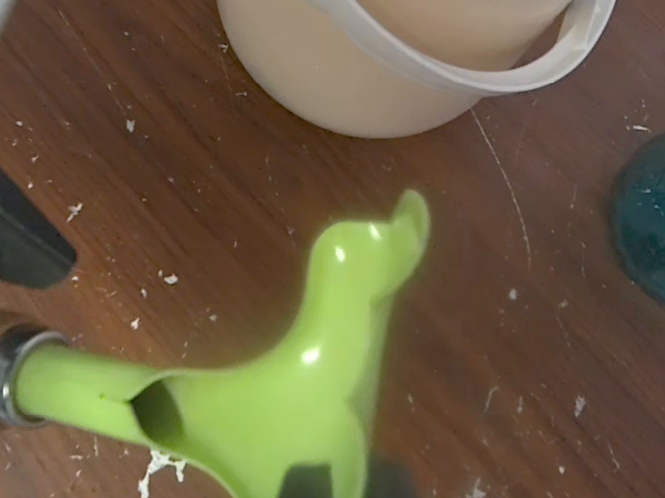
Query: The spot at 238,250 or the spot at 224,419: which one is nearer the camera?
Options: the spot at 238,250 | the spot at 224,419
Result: the spot at 224,419
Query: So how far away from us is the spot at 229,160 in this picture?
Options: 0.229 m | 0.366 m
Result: 0.366 m
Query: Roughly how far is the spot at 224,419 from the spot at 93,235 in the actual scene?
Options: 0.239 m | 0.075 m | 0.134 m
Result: 0.239 m
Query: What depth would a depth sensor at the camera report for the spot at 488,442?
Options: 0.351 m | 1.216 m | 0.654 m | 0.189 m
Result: 0.351 m
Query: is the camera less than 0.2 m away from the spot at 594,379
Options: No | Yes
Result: No
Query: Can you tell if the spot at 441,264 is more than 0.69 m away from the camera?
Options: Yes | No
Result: No
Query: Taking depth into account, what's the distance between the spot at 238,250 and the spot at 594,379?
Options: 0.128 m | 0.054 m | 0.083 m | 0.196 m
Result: 0.196 m
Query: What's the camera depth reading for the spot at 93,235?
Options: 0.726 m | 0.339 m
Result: 0.339 m
